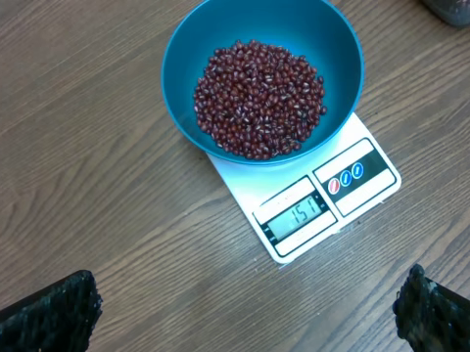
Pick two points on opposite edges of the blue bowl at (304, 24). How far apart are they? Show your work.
Real span ≈ 16.5 cm
Edge pixels: (162, 82), (362, 82)
Apparent span = 362 - 162 = 200 px
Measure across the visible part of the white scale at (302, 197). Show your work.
Real span ≈ 15.2 cm
Edge pixels: (244, 212), (369, 132)
Apparent span = √((369 - 244)² + (212 - 132)²) = 148 px
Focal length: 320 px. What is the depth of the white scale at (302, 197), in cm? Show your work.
Distance from the camera = focal length · real span / apparent span = 320 · 15.2 / 148 = 32.9 cm
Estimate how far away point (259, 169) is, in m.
0.324
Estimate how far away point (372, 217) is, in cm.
32.6
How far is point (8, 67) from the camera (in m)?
0.405
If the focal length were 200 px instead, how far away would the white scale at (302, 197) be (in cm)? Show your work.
Distance from the camera = focal length · real span / apparent span = 200 · 15.2 / 148 = 20.5 cm
